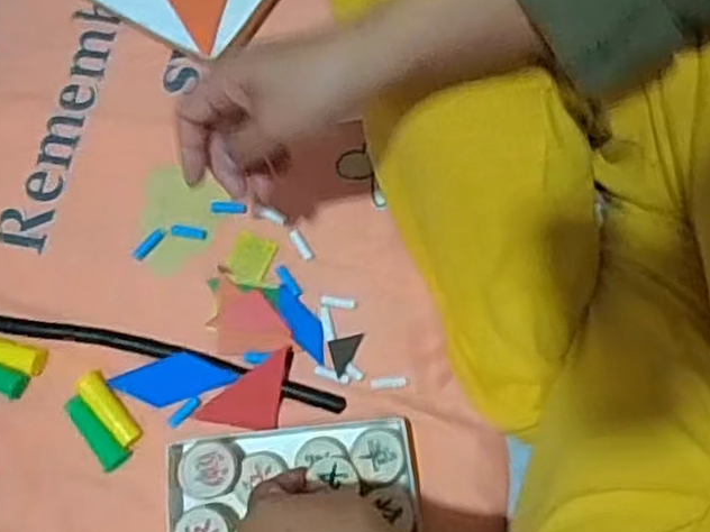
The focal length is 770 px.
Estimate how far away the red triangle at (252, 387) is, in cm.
53.7
